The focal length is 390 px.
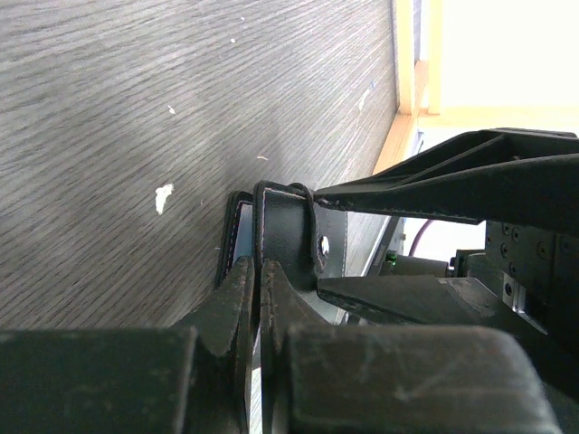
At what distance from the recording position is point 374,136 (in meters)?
0.36

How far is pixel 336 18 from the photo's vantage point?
24.5 centimetres

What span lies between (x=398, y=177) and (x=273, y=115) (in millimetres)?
63

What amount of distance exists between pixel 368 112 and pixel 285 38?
16.0 centimetres

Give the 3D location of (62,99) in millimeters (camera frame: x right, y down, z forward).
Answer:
(-53, -28, 87)

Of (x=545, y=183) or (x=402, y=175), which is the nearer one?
(x=545, y=183)

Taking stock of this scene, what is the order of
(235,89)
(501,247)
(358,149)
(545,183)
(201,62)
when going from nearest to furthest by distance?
(545,183) < (201,62) < (235,89) < (501,247) < (358,149)

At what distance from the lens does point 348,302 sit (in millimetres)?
175

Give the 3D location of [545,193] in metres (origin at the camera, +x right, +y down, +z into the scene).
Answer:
(0.070, -0.007, 0.111)

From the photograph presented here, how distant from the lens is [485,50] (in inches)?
14.55

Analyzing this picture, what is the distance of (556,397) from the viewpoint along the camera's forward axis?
116 mm

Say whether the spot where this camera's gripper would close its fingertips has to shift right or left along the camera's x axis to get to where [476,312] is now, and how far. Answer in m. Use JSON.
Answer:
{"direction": "right", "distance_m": 0.086}

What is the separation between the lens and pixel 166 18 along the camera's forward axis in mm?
114

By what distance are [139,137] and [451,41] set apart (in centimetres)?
35.3

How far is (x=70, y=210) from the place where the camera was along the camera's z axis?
0.301ft

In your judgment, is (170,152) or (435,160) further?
(435,160)

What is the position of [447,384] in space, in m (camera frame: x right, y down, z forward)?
(0.013, 0.014, 0.032)

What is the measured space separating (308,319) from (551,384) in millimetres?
83

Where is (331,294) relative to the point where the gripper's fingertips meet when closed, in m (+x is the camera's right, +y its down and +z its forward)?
(0.032, 0.017, 0.033)

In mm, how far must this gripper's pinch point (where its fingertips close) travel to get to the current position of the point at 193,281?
24

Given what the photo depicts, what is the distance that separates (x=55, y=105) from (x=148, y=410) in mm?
82

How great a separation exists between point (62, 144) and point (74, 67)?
19 mm

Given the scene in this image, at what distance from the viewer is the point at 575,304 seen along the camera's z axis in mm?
129

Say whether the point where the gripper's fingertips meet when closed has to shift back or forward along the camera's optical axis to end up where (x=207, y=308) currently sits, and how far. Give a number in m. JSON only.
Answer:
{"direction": "back", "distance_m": 0.055}

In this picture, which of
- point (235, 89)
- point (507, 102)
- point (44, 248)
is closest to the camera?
point (44, 248)

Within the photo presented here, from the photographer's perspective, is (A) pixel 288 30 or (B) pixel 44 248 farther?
(A) pixel 288 30

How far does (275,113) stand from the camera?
0.18 m
